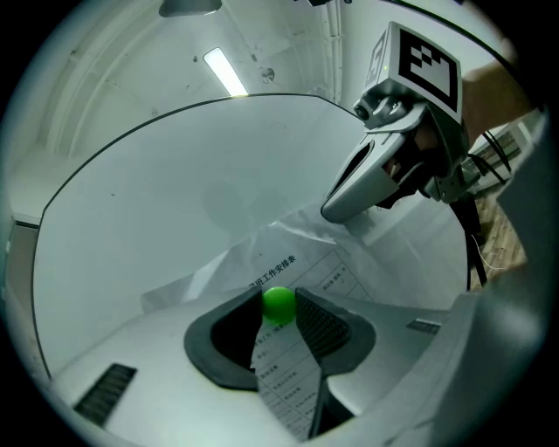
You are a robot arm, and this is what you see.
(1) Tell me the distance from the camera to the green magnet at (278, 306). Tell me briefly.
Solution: Around 9.9 centimeters.
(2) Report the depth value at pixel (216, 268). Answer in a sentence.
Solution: The depth is 10.5 centimeters.
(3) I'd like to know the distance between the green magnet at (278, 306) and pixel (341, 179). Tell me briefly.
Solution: 14.3 centimeters
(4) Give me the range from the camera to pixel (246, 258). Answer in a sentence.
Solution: Pixel (246, 258) sits about 11.3 centimeters away.
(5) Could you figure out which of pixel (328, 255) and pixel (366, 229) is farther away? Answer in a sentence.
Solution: It's pixel (366, 229).
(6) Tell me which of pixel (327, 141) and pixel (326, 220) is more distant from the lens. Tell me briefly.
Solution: Looks like pixel (327, 141).
